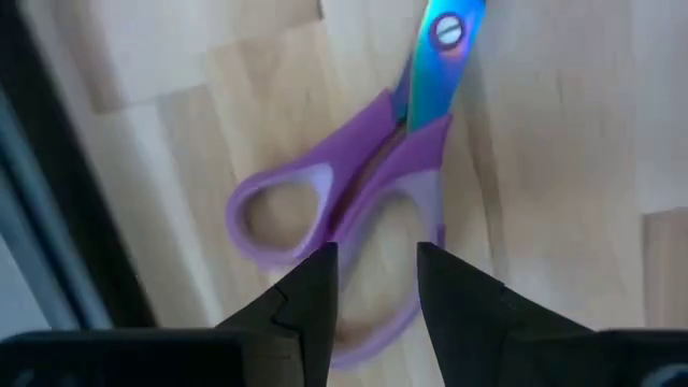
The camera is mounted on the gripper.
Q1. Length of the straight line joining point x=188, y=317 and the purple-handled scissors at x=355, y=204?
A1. ~10.0 centimeters

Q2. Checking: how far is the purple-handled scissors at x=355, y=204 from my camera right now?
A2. 13.0 centimeters, roughly.

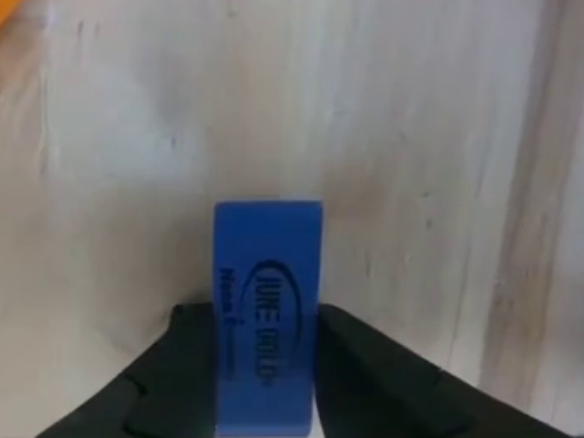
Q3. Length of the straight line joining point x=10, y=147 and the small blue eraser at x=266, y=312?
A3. ~5.2 centimeters

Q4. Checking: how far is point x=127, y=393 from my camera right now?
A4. 6.5 centimeters, roughly.

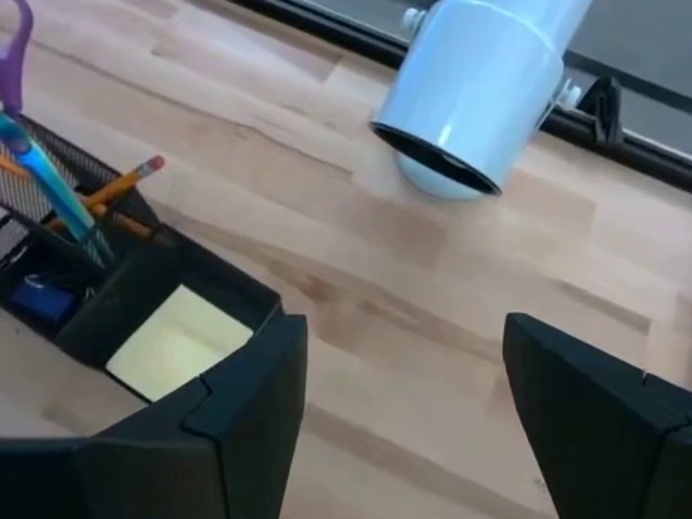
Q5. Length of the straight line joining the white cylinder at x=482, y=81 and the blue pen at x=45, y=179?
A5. ~27.7 centimeters

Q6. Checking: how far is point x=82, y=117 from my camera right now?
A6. 44.4 centimeters, roughly.

